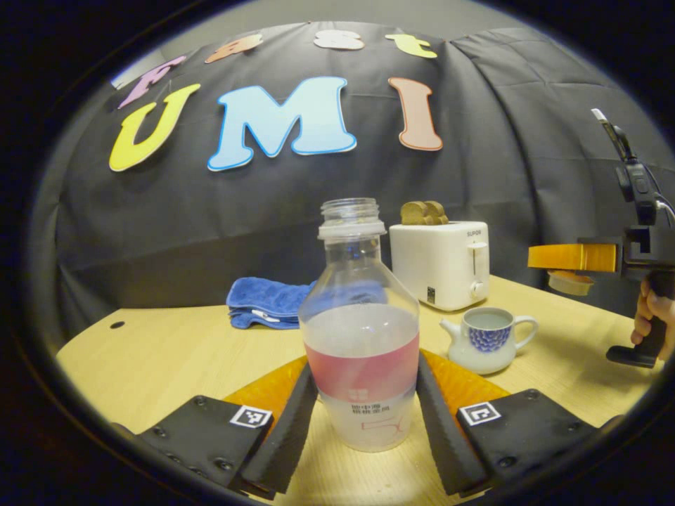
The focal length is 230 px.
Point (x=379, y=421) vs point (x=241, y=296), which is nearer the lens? point (x=379, y=421)
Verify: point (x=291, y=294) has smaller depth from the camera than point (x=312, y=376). no
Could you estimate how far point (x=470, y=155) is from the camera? 52.6 cm
